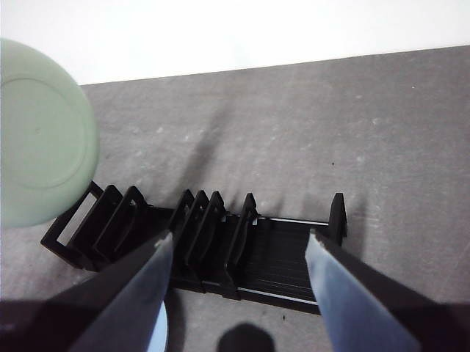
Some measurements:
The sideways direction that takes the gripper toward the green plate at 40,132 is left.
Carrying the rack at 214,237 to the green plate at 40,132 means a horizontal move to the left in the frame.
For the rack at 214,237 versus the green plate at 40,132 in the camera frame, the vertical direction is down.
